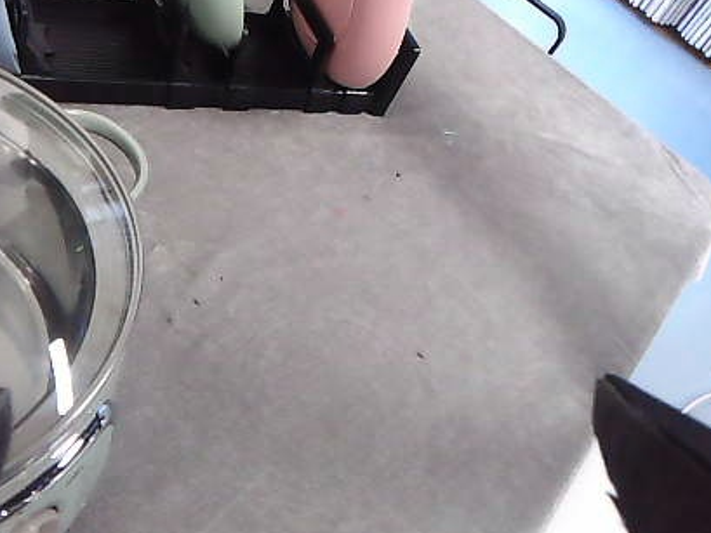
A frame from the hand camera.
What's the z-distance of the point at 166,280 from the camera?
52.2 cm
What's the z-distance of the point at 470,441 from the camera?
54.5 cm
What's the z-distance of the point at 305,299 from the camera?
56.3 cm
